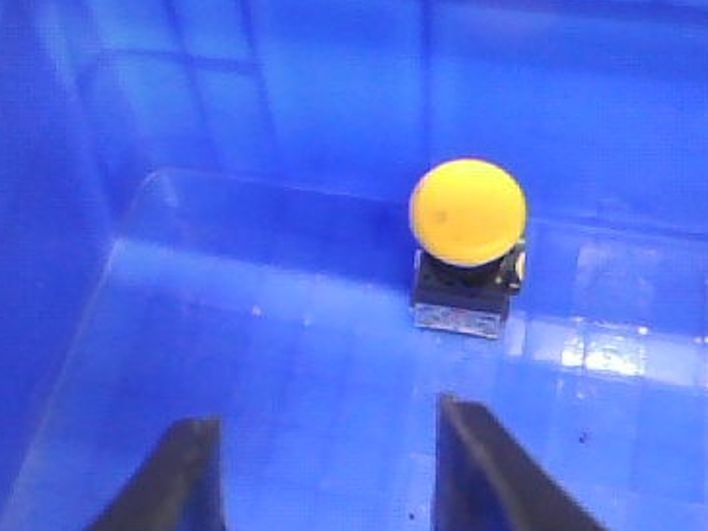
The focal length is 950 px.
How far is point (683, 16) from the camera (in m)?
0.280
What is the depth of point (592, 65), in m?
0.305
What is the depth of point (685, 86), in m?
0.303
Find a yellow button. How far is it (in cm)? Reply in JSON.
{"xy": [467, 207], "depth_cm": 30.7}
